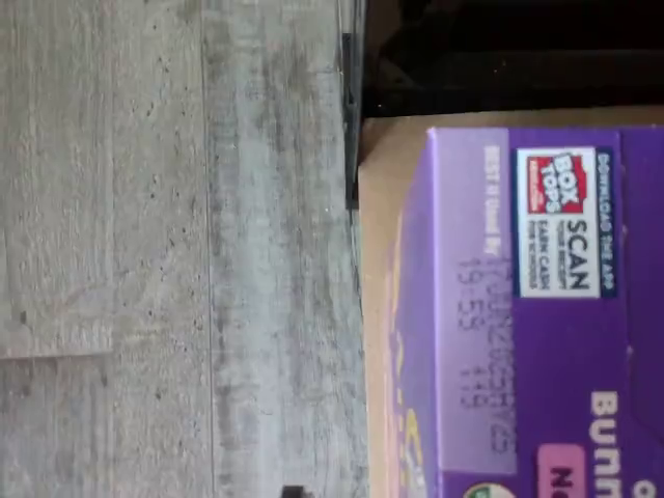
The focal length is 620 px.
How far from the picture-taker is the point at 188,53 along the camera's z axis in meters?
0.392

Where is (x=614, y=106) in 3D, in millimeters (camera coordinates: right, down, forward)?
(134, -75, 309)

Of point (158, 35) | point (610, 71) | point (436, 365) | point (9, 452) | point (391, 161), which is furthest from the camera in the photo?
point (158, 35)

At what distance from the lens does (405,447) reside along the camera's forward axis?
149 mm

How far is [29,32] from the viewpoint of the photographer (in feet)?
1.288

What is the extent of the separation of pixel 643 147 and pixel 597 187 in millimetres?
11

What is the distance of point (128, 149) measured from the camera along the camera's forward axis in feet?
1.262

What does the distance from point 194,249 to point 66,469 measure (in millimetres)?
145

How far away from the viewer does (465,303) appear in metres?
0.103

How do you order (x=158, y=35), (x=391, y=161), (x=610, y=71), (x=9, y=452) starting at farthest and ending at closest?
(x=158, y=35), (x=9, y=452), (x=391, y=161), (x=610, y=71)

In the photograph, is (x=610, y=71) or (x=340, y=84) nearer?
(x=610, y=71)

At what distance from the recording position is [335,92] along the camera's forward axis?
391 millimetres

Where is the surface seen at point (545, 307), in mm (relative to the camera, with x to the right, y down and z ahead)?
(33, 8, 102)

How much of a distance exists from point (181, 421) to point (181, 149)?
0.535ft

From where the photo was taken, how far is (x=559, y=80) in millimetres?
264

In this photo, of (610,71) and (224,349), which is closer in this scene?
(610,71)

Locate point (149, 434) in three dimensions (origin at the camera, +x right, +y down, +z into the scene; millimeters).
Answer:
(-111, 101, 365)

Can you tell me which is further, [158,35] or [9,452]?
[158,35]

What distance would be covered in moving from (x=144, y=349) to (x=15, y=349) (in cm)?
7.6

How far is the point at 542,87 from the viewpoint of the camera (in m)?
0.269

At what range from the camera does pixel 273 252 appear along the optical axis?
1.243 ft

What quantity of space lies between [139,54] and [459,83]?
223mm

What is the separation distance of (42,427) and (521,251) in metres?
0.346
